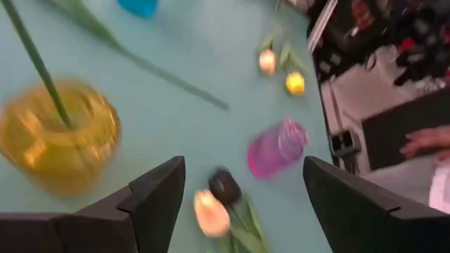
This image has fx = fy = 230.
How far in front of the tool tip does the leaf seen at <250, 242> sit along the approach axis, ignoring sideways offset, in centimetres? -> 11.7 centimetres
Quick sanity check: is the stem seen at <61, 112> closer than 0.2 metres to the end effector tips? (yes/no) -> yes
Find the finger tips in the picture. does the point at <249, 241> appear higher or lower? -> lower
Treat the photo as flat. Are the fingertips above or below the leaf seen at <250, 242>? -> above
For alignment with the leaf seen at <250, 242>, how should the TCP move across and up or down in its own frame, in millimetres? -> right by 19 millimetres, down by 170 millimetres
